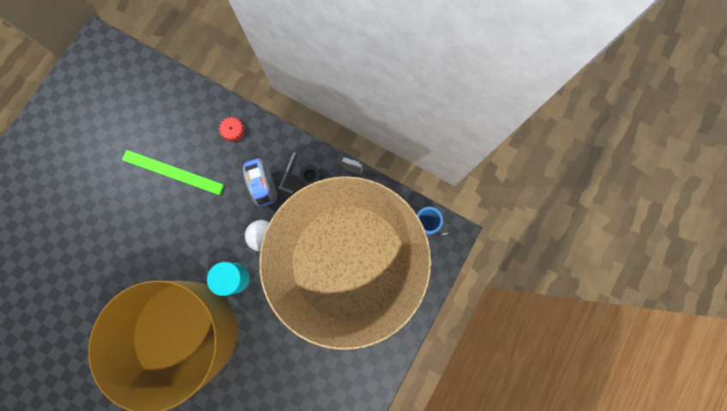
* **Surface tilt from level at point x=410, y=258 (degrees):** 78
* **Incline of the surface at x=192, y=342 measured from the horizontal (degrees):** 0
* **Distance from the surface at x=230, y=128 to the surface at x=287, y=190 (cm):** 16.9
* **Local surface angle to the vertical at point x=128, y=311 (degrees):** 3
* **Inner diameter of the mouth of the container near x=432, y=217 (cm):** 3.8
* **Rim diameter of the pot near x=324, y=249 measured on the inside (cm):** 24.6
